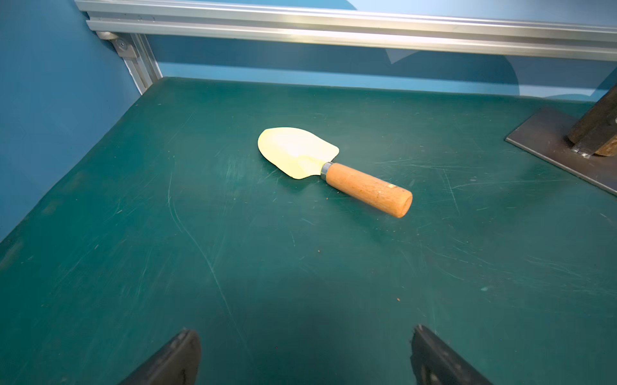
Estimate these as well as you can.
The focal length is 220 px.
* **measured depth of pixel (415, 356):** 3.5 inches
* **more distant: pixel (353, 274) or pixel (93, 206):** pixel (93, 206)
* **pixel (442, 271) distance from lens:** 6.7 inches
